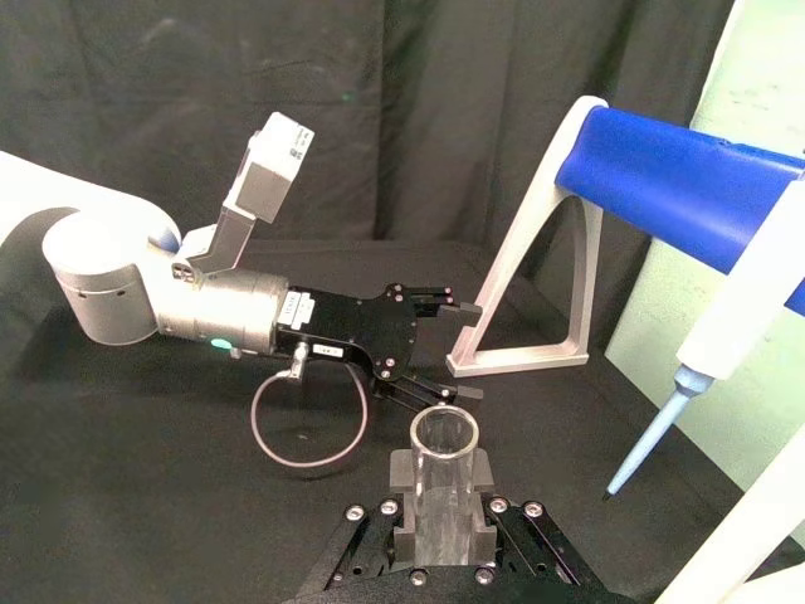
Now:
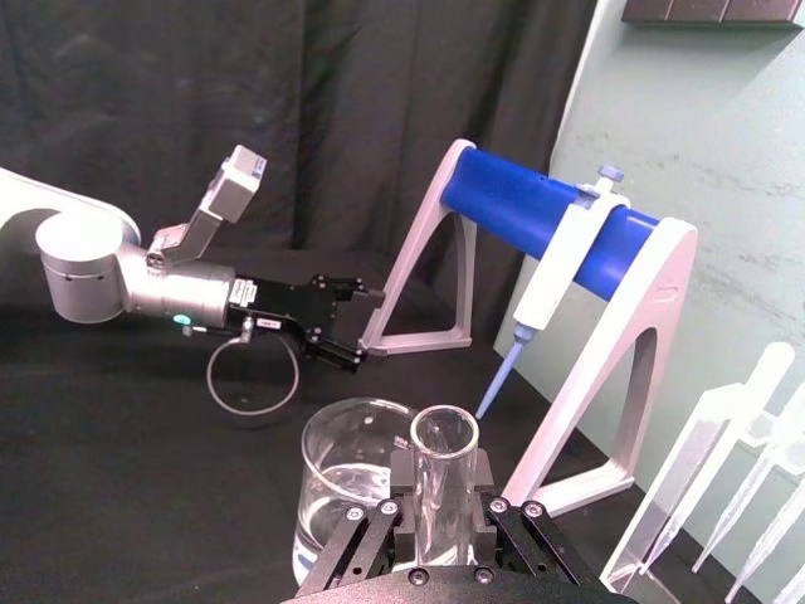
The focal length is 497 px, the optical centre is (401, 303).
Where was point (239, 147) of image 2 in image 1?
[274, 120]
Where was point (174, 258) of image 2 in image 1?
[204, 269]
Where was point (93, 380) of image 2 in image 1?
[136, 405]
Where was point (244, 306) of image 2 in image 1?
[297, 328]
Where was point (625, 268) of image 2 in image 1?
out of view
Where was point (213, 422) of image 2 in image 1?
[264, 466]
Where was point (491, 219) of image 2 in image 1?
[633, 206]
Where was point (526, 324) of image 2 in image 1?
[698, 369]
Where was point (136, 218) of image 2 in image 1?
[208, 208]
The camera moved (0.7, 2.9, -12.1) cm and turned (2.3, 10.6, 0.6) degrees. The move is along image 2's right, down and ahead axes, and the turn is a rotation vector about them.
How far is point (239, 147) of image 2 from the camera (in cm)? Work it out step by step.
Same point in image 1: (274, 120)
Lens distortion: small
Without the rotation = (274, 120) rotated by (-2.3, -10.6, -0.6) degrees = (171, 133)
Disparity in x = 171 − 239 = -68 px
Pixels from centre = 171 − 401 = -230 px
Depth = (focal length × move right − pixels from centre × move ahead) / disparity = (497 × 0.7 − (-230) × (-12.1)) / (-68) = (347.9 − 2783) / (-68) = -2435.1 / (-68) = 35.8 cm
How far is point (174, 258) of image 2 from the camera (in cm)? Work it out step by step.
Same point in image 1: (204, 269)
Lens distortion: small
Without the rotation = (204, 269) rotated by (-2.3, -10.6, -0.6) degrees = (88, 289)
Disparity in x = 88 − 174 = -86 px
Pixels from centre = 88 − 401 = -313 px
Depth = (focal length × move right − pixels from centre × move ahead) / disparity = (497 × 0.7 − (-313) × (-12.1)) / (-86) = (347.9 − 3787.3) / (-86) = -3439.4 / (-86) = 40.0 cm
